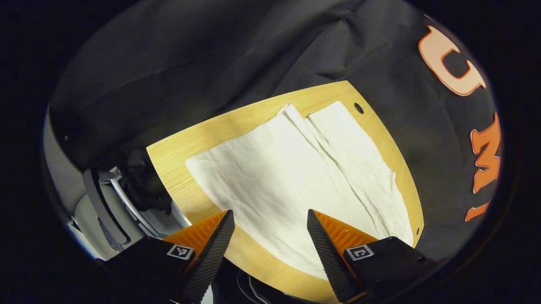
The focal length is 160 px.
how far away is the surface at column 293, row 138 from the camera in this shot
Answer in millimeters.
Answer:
309 mm
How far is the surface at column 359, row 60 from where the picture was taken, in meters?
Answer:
0.460 m
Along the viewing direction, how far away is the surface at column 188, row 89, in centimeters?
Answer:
48.6 cm
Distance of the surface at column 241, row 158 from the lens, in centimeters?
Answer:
25.3 cm
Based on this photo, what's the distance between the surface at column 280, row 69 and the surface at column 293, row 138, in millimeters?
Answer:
462 mm
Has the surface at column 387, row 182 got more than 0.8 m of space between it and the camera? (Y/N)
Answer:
N
